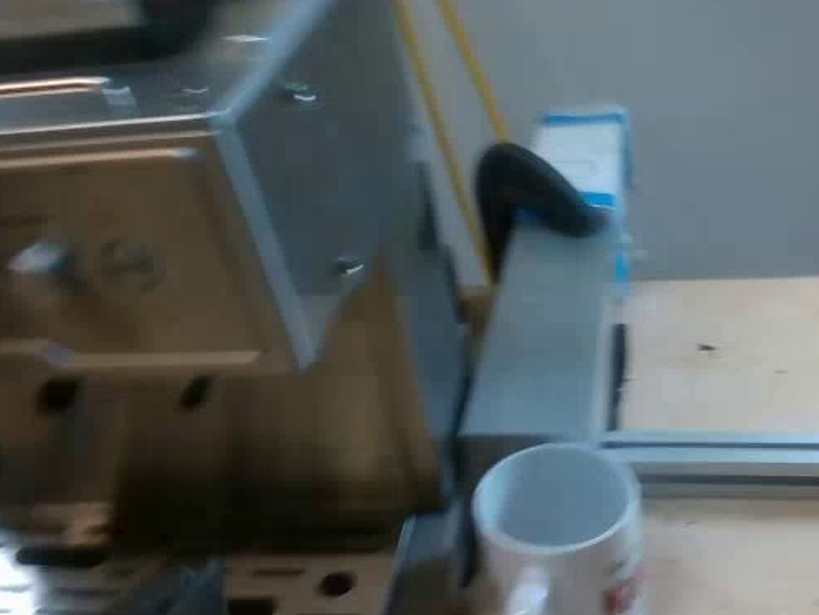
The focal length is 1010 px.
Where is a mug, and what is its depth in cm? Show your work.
Pixel: (560, 549)
Opposite edges: (501, 588), (640, 553)
Apparent size = sqrt((640 - 501)**2 + (588 - 553)**2) = 143 px
Physical size ~ 6.9 cm
Distance from the camera = focal length * physical size / apparent size = 1010 * 6.9 / 143 = 48.7 cm
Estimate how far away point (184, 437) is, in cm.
55.3
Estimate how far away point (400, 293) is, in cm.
48.2
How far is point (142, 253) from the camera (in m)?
0.348
